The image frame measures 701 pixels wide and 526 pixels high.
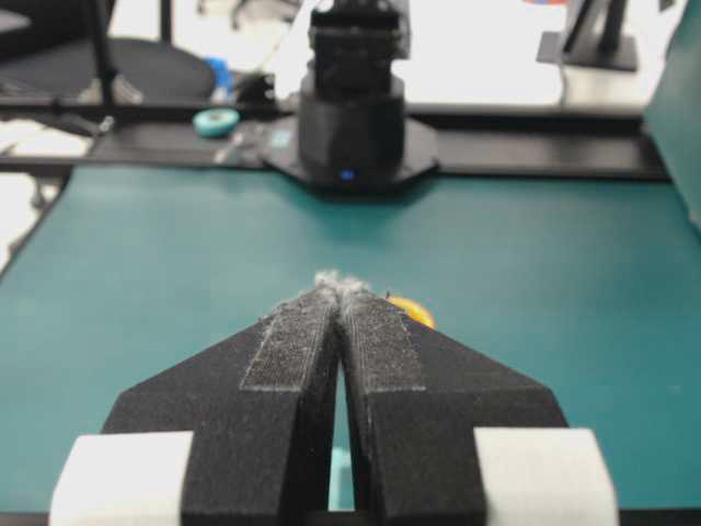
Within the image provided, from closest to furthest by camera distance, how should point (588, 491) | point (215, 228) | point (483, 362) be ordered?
point (588, 491)
point (483, 362)
point (215, 228)

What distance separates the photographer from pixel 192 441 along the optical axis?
0.270 ft

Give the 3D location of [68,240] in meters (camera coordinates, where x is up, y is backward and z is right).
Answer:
(0.027, -0.594, -0.232)

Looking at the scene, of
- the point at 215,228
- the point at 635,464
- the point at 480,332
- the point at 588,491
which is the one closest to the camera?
the point at 588,491

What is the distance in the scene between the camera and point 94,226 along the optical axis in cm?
61.5

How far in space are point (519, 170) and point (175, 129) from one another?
368 mm

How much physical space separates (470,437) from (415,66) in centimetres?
90.8

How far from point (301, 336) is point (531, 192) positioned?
61.3cm

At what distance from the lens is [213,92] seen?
1210 millimetres

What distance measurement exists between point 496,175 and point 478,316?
234 millimetres

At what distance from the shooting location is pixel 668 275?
572 mm

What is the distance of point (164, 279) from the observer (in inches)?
21.52

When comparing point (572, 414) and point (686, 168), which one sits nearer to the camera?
point (572, 414)

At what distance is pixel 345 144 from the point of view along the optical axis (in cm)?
64.7

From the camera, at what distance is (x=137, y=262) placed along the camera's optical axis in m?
0.568

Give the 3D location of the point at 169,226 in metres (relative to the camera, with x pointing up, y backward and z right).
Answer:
(0.041, -0.618, -0.153)

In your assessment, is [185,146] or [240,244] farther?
[185,146]

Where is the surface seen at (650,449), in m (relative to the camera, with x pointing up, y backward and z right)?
(-0.102, -0.409, 0.175)

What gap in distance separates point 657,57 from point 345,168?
570 millimetres

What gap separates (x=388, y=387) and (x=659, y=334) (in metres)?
0.461

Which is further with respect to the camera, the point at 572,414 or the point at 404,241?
the point at 404,241

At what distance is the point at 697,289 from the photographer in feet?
1.823

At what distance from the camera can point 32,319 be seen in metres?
0.500
